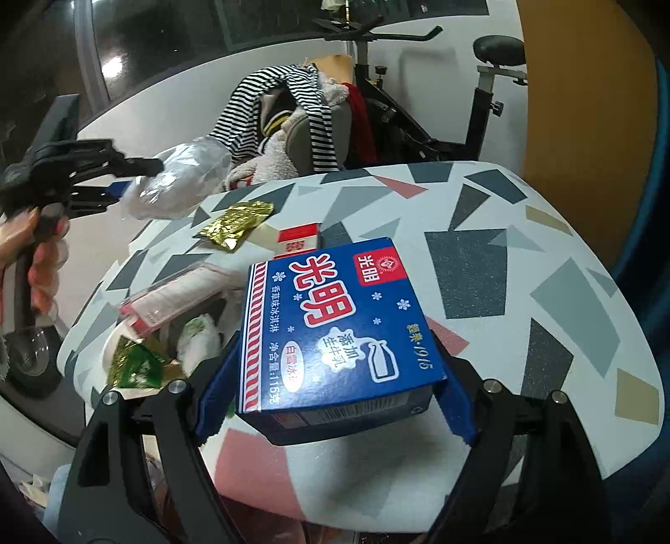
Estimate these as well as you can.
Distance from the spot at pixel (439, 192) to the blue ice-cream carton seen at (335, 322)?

About 37.7 cm apart.

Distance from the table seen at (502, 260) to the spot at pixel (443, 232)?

About 9.0 cm apart.

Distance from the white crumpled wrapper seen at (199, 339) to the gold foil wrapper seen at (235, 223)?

About 25.6 cm apart.

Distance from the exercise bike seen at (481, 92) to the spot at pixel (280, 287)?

About 91.6 cm apart.

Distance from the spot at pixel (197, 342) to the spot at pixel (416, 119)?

About 139.3 cm apart.

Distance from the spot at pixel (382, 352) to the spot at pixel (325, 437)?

About 5.1 cm apart.

